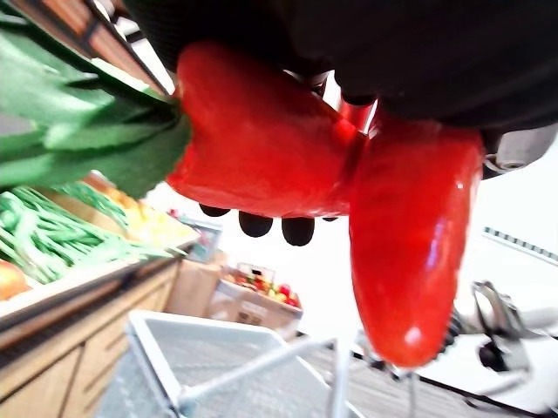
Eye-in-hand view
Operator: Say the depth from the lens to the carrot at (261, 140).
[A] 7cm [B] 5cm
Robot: A
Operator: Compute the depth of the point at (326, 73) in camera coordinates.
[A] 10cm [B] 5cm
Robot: A
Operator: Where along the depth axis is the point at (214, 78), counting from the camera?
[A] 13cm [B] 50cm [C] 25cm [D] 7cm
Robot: D
